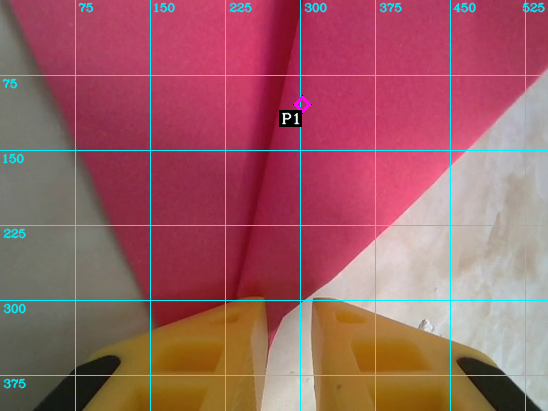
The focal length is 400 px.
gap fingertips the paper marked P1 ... 1.9 inches.
